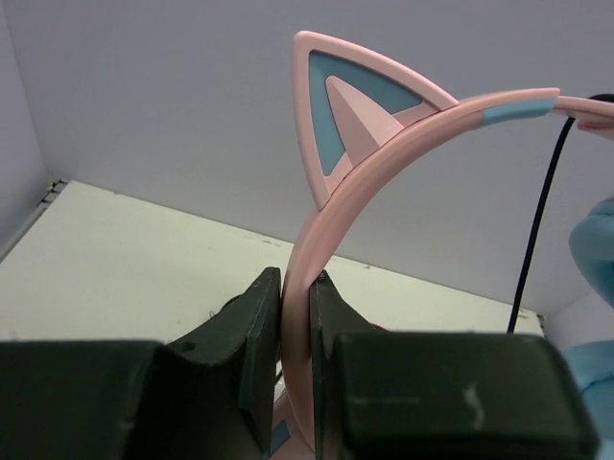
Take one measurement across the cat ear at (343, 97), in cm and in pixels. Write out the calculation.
Physical size: about 4.4 cm
Edges: (296, 35), (381, 145)
Size in pixels = sqrt((381 - 296)^2 + (145 - 35)^2) = 139 px
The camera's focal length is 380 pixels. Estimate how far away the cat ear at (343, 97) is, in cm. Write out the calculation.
Distance from the camera = focal length * physical size / size in pixels = 380 * 4.4 / 139 = 12.0 cm
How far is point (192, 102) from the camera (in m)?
0.599
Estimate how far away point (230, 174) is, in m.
0.700
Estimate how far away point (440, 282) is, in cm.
85.6
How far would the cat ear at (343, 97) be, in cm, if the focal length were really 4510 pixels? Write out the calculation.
Distance from the camera = focal length * physical size / size in pixels = 4510 * 4.4 / 139 = 142.8 cm
